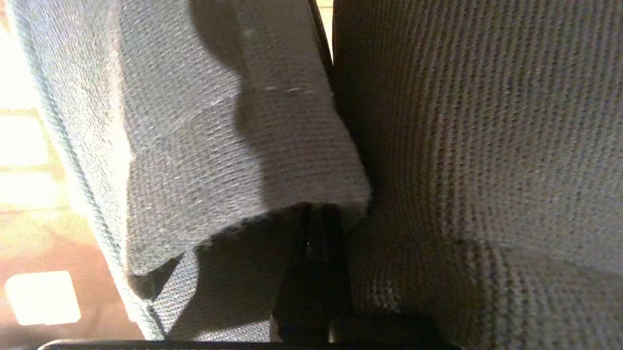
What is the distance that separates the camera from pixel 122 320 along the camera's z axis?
0.395 m

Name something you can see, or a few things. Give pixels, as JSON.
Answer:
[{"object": "slippers", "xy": [462, 146]}]
